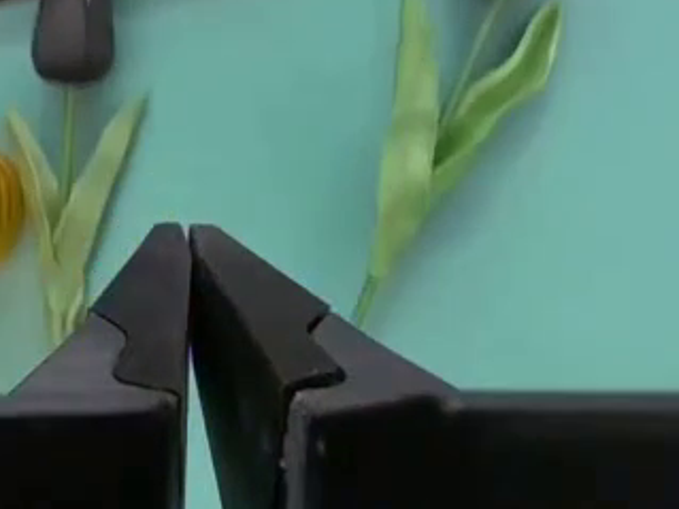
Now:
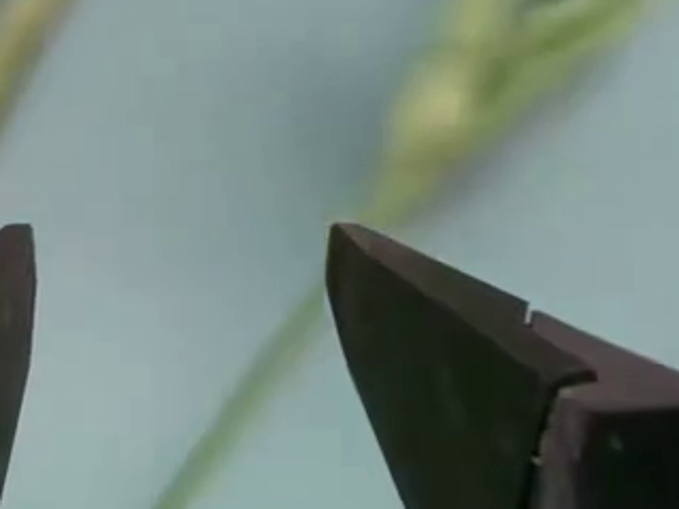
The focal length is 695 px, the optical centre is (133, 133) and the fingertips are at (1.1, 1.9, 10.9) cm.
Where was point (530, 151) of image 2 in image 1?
[495, 190]
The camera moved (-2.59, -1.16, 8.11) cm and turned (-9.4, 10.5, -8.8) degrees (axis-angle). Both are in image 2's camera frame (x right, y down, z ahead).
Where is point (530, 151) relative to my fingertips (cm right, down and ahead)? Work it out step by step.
Same point in image 1: (495, 190)
Lens distortion: small
Corrected for the turn = (495, 190) rotated by (9.4, -10.5, 8.8) degrees = (341, 117)
Disparity in x = 341 − 530 = -189 px
Pixels from centre = 341 − 133 = 208 px
Depth = (focal length × move right − pixels from centre × move ahead) / disparity = (695 × (-2.59) − 208 × 8.11) / (-189) = (-1800.05 − 1686.88) / (-189) = -3486.93 / (-189) = 18.4 cm
Right of the camera = (x − centre x) × depth / focal length = (530 − 133) × 18.4 / 695 = 10.5 cm
Down from the camera = (y − centre y) × depth / focal length = (151 − 133) × 18.4 / 695 = 0.5 cm
From the fingertips = (right, down, depth) − fingertips = (10.5, 0.5, 18.4) − (1.1, 1.9, 10.9) = (9.4, -1.4, 7.5) cm
Would the fingertips close on that exact spot? no
